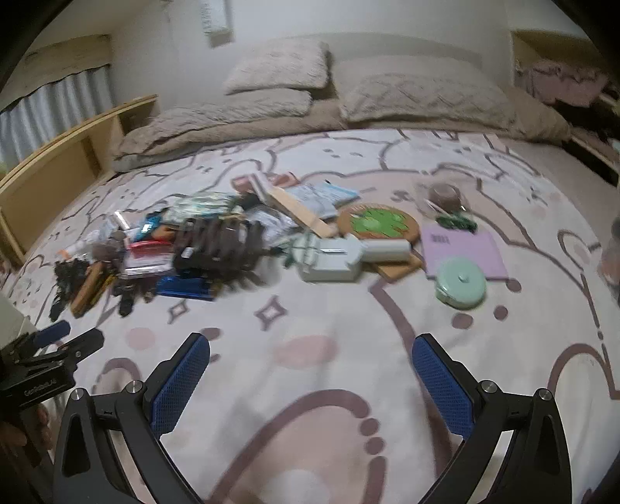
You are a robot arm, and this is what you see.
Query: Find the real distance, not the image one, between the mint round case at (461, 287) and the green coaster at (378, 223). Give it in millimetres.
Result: 119
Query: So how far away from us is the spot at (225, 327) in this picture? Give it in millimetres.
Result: 191
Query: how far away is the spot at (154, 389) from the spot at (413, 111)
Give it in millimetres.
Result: 817
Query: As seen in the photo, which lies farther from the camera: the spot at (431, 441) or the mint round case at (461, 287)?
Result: mint round case at (461, 287)
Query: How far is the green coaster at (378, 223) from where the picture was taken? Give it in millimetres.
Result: 259
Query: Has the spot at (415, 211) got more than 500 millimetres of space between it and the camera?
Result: No
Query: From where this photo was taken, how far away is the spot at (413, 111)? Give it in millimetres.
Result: 575
